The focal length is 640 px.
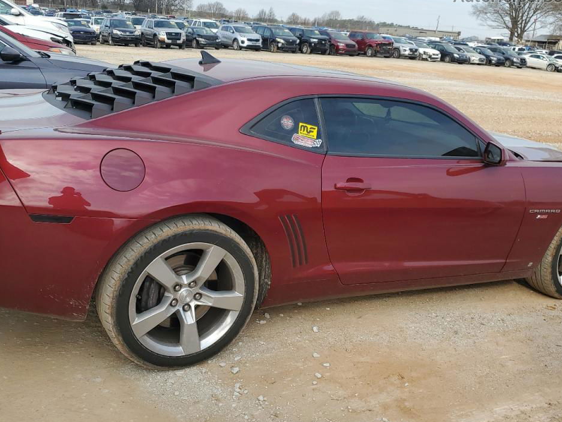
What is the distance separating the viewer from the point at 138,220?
2.85m

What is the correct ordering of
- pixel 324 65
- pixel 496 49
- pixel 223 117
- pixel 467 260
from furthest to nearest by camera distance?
pixel 496 49 > pixel 324 65 > pixel 467 260 > pixel 223 117

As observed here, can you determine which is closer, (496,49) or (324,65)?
(324,65)

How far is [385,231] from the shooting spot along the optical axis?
361 centimetres

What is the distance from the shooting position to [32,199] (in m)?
2.70

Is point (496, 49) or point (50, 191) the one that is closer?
point (50, 191)

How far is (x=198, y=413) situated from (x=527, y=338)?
7.18 feet

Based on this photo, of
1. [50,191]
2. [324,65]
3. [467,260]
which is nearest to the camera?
[50,191]

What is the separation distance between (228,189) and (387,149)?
108 centimetres

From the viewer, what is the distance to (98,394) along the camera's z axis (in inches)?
116

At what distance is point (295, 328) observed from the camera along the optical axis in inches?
149

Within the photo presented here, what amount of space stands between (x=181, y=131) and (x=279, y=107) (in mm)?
578

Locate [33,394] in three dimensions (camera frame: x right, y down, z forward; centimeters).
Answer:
(-115, 85, 289)

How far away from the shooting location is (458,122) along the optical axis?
13.0ft

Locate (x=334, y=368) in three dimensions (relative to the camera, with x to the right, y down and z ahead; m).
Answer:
(0.28, 0.84, 3.37)

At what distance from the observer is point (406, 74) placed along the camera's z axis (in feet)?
85.0

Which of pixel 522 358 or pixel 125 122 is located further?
pixel 522 358

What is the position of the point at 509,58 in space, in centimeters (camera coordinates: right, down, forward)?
(1615, -1076, 4594)

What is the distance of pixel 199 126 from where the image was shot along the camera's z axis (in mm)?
3159

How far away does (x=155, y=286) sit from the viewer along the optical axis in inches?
122

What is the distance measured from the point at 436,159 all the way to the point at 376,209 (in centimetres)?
58

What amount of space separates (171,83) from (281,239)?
1.01 metres

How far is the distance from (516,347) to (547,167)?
4.03 ft
